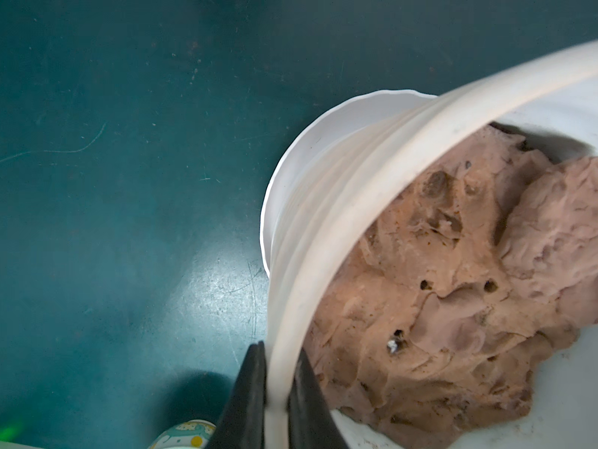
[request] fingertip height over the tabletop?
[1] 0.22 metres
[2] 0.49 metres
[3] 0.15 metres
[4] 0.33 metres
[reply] 3
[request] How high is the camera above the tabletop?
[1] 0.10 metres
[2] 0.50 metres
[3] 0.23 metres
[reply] 3
